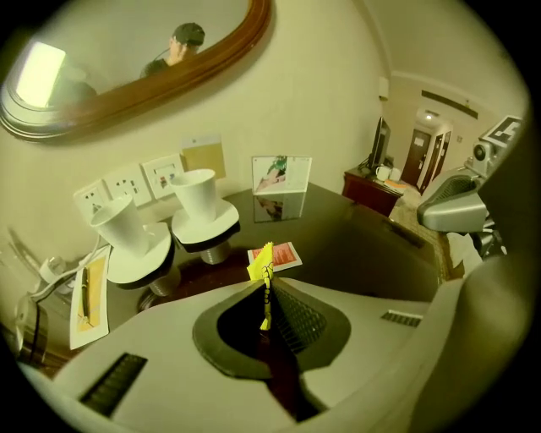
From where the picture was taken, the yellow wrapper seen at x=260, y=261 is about 4.6 in away.
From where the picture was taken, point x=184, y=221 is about 9.7 in away.
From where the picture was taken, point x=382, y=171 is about 29.3 in away.
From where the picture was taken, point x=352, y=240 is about 8.9 in away.
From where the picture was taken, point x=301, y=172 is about 14.3 in away.
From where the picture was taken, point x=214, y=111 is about 9.7 in away.
